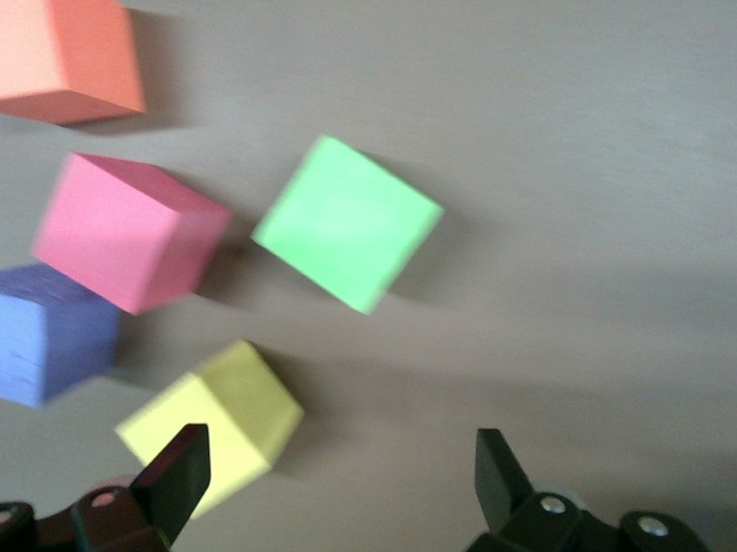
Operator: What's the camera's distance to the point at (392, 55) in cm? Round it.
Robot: 24cm
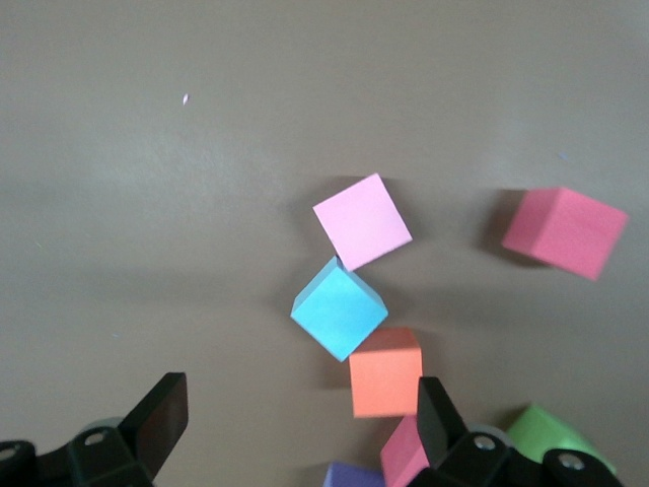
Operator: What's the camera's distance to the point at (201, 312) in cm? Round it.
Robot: 39cm
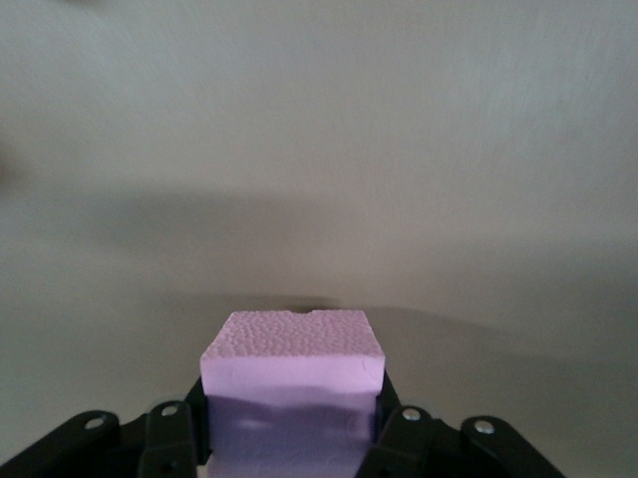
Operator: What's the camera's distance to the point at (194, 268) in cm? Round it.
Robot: 21cm
